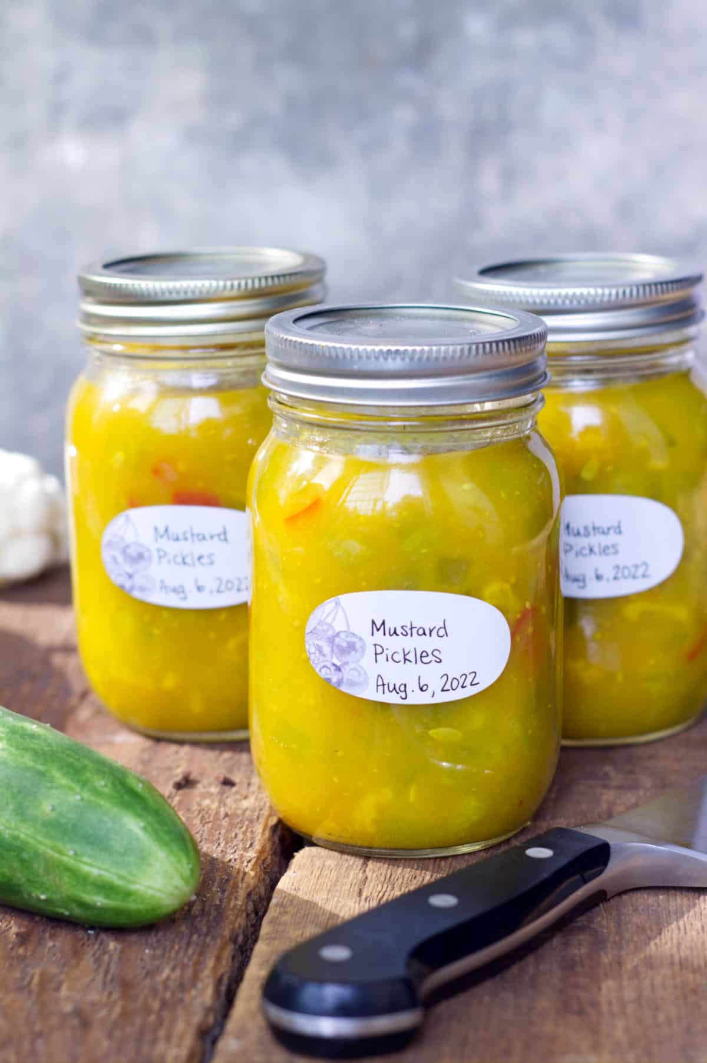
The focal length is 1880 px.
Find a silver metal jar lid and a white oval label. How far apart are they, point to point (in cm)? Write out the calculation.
Silver metal jar lid: at (406, 354), depth ≈ 45.5 cm
White oval label: at (406, 644), depth ≈ 47.2 cm
Gap across the image ≈ 7.1 cm
Depth gap = 47.2 − 45.5 = 1.7 cm
Straight-line distance = √(gap across the image² + depth gap²) = √(7.1² + 1.7²) = 7.3 cm
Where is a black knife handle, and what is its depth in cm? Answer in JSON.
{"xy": [423, 945], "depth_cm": 42.0}
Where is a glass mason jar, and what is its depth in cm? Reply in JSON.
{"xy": [406, 578], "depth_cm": 46.9}
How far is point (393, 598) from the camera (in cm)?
47.0
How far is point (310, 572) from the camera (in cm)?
47.8
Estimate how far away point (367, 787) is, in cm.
48.6
